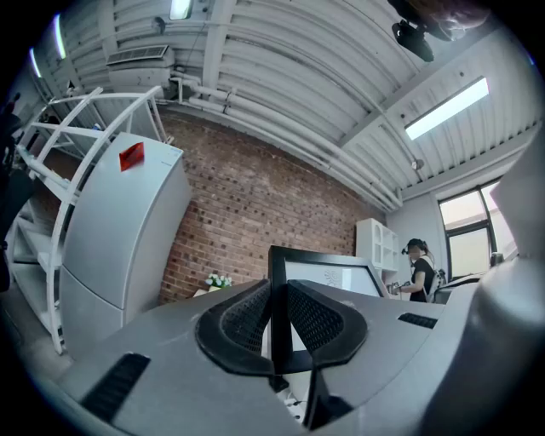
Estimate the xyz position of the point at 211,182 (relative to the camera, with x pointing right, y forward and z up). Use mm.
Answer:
(-615, 1158, 340)

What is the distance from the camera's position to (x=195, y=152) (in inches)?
45.41

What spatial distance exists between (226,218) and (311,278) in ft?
3.687

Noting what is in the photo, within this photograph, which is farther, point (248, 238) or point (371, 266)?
point (248, 238)

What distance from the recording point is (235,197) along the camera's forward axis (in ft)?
3.989

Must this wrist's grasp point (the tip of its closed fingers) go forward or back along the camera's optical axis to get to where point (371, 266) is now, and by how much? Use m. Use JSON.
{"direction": "forward", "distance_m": 0.038}

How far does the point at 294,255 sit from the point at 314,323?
70 mm

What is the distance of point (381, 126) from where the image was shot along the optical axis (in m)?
1.169

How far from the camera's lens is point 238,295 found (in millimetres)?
77

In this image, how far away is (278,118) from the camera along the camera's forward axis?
116.2 cm

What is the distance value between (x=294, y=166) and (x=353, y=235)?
4.285 feet

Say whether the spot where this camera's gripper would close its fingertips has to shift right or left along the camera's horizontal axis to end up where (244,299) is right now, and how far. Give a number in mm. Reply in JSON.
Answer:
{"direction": "left", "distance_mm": 28}

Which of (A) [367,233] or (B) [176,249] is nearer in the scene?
(B) [176,249]

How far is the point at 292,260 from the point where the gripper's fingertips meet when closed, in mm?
26

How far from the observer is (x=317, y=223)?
151.1cm

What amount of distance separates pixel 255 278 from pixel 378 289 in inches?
44.51

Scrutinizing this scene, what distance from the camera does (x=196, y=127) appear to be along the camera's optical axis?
1214 mm

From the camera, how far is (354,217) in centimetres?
182.0

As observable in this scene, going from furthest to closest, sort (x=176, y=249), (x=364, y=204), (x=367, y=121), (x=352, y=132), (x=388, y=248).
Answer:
(x=364, y=204) > (x=388, y=248) > (x=352, y=132) > (x=367, y=121) > (x=176, y=249)

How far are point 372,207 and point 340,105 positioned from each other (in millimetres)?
1859

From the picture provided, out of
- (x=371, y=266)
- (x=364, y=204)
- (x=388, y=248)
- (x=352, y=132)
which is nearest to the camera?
(x=371, y=266)

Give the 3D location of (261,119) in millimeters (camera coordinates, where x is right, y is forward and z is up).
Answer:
(-145, 1224, 1086)

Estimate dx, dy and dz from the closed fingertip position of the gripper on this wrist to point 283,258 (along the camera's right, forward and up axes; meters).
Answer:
(0.001, 0.020, 0.011)

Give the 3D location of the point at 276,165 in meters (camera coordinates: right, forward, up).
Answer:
(0.016, 1.486, 0.626)

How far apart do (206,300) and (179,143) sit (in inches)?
65.89

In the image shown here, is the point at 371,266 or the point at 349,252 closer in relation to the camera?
the point at 371,266

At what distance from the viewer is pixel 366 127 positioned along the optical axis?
113.8 cm
